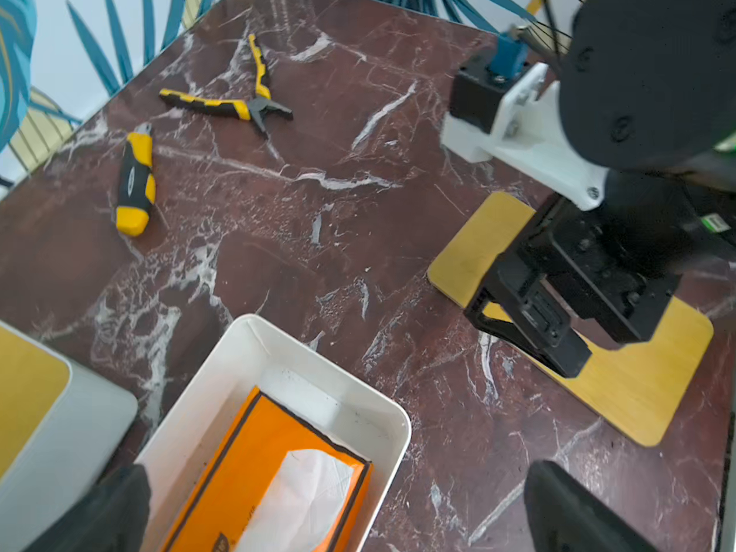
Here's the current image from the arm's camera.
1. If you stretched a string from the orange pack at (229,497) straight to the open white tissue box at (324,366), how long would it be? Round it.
Close to 0.09 meters.
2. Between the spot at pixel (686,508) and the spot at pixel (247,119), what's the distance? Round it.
Straight line: 0.52 meters.
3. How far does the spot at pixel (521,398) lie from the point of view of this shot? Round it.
That's 0.33 meters.
